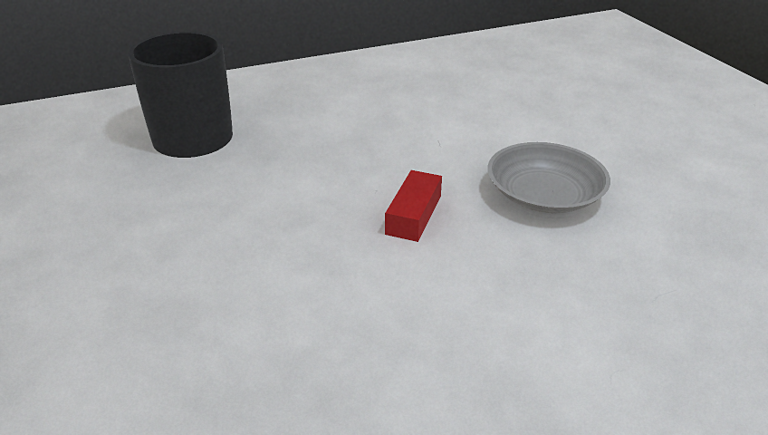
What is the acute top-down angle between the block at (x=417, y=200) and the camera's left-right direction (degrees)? ~71°
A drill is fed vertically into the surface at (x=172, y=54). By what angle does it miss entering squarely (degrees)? ~89°
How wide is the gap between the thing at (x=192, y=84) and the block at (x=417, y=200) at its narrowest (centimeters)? ~15.9cm
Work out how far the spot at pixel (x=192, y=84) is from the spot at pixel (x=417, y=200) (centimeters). ~18.9cm
